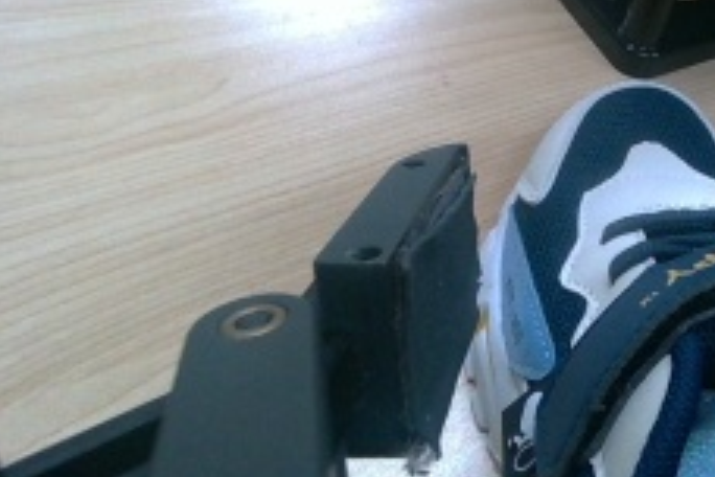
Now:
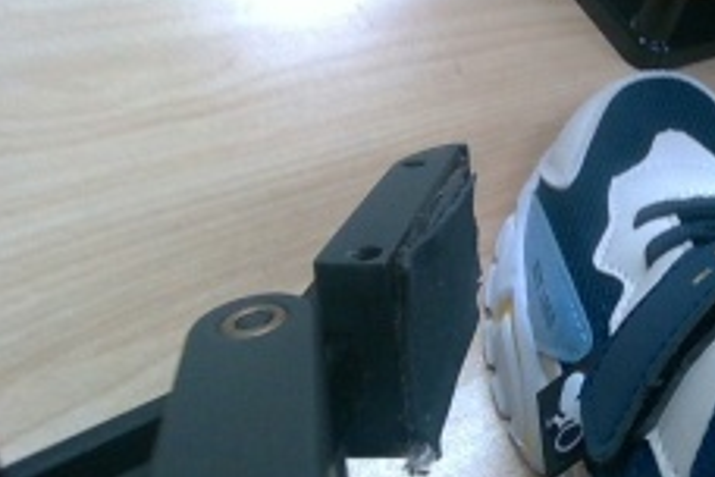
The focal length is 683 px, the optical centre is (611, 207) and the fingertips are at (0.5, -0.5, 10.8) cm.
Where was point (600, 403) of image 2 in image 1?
[551, 425]
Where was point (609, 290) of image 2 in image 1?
[574, 308]
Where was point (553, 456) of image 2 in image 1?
[513, 475]
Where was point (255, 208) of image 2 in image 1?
[243, 228]
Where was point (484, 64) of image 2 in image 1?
[472, 76]
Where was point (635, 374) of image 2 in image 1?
[581, 398]
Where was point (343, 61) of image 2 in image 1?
[332, 78]
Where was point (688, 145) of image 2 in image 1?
[663, 157]
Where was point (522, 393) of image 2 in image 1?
[496, 408]
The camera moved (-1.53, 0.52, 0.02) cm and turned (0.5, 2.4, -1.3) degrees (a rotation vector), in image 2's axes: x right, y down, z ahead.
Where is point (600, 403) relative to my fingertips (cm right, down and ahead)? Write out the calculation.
Same point in image 1: (551, 425)
Lens distortion: small
Without the rotation = (551, 425) rotated by (-0.5, -2.4, 1.3) degrees = (517, 431)
Parallax in x = 517 - 600 = -83 px
Pixels from centre = 517 - 611 = -94 px
Depth = (focal length × move right - pixels from centre × move ahead) / parallax = (683 × (-1.53) - (-94) × 0.02) / (-83) = (-1044.99 - (-1.88)) / (-83) = -1043.11 / (-83) = 12.6 cm
Right of the camera = (x - centre x) × depth / focal length = (600 - 611) × 12.6 / 683 = -0.2 cm
Down from the camera = (y - centre y) × depth / focal length = (403 - 207) × 12.6 / 683 = 3.6 cm
From the fingertips = (right, down, depth) - fingertips = (-0.2, 3.6, 12.6) - (0.5, -0.5, 10.8) = (-0.7, 4.1, 1.8) cm
Between the fingers? no
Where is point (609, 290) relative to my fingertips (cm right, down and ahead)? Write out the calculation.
Same point in image 1: (574, 308)
Lens distortion: small
Without the rotation = (574, 308) rotated by (-0.5, -2.4, 1.3) degrees = (543, 313)
Parallax in x = 543 - 609 = -66 px
Pixels from centre = 543 - 611 = -68 px
Depth = (focal length × move right - pixels from centre × move ahead) / parallax = (683 × (-1.53) - (-68) × 0.02) / (-66) = (-1044.99 - (-1.36)) / (-66) = -1043.63 / (-66) = 15.8 cm
Right of the camera = (x - centre x) × depth / focal length = (609 - 611) × 15.8 / 683 = 0.0 cm
Down from the camera = (y - centre y) × depth / focal length = (290 - 207) × 15.8 / 683 = 1.9 cm
From the fingertips = (right, down, depth) - fingertips = (0.0, 1.9, 15.8) - (0.5, -0.5, 10.8) = (-0.5, 2.4, 5.0) cm
Between the fingers? no
